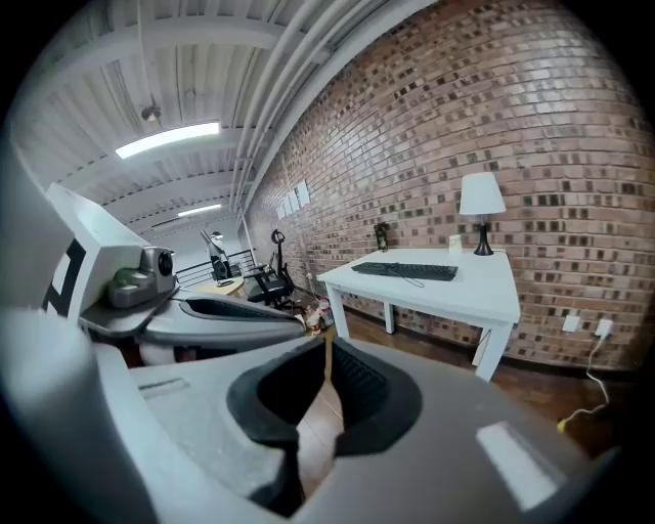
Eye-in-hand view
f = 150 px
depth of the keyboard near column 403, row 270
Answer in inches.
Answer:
about 21.7 inches
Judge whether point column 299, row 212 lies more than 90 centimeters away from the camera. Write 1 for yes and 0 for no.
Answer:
1
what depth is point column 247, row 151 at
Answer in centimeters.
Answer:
about 218.1 centimeters
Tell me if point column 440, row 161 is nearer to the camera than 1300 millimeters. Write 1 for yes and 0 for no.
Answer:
1
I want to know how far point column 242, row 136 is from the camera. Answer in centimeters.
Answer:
about 164.6 centimeters
